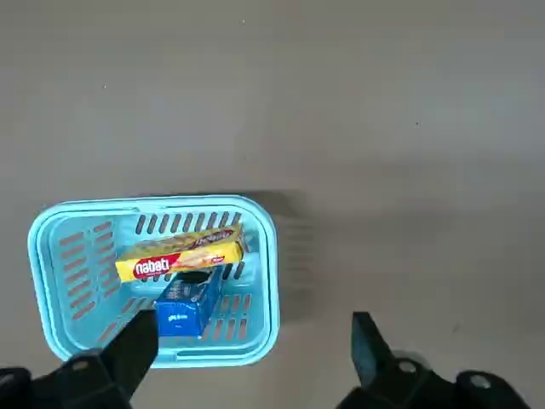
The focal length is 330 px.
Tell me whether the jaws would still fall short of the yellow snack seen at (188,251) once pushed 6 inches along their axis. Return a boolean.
True
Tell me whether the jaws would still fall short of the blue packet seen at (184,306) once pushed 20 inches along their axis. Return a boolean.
False
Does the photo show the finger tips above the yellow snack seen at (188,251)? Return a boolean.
False.
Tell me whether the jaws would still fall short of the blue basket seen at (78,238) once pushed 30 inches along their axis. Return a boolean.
False
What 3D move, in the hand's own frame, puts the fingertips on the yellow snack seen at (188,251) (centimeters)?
You'd move 13.0 centimeters left, 6.0 centimeters down and 35.0 centimeters forward.
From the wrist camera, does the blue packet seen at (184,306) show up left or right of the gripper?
Easy: left.
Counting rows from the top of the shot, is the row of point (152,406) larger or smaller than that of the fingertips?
The row number is larger for point (152,406).
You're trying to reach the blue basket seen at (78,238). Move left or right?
From what I can see, left.
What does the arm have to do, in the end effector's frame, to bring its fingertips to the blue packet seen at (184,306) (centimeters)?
Using the gripper's own axes, the move from the fingertips to the blue packet seen at (184,306) is 11.7 centimeters left, 11.5 centimeters down and 27.2 centimeters forward.
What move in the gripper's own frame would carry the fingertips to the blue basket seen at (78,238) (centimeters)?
The hand-frame displacement from the fingertips to the blue basket seen at (78,238) is 29.3 centimeters left, 3.6 centimeters down and 33.4 centimeters forward.
